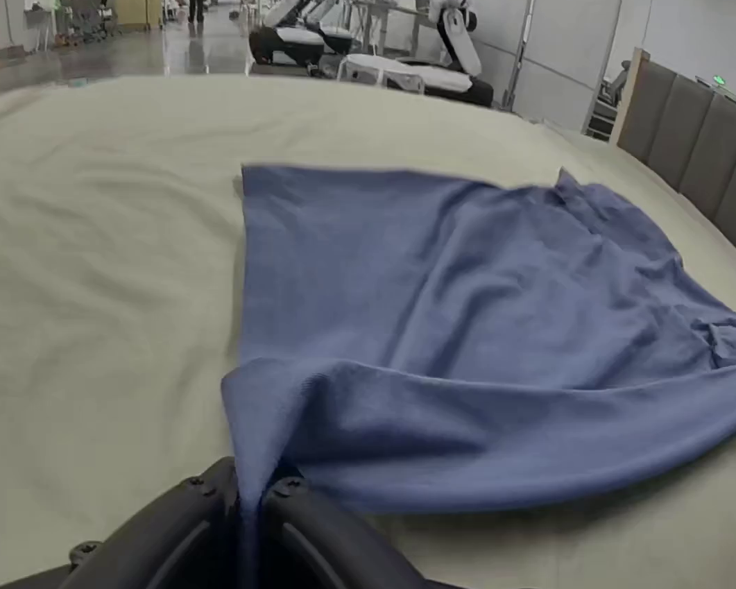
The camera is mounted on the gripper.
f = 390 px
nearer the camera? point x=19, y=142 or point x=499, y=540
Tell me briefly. Of point x=19, y=142 and point x=499, y=540, the one in front from the camera's view is point x=499, y=540.
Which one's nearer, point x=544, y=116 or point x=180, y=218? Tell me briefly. Between point x=544, y=116 and point x=180, y=218, the one closer to the camera is point x=180, y=218.
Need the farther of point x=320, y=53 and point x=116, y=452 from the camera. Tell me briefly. From the camera's viewpoint, the farther of point x=320, y=53 and point x=116, y=452 is point x=320, y=53.
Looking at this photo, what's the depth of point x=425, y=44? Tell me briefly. The distance from the camera to point x=425, y=44 is 4383mm.
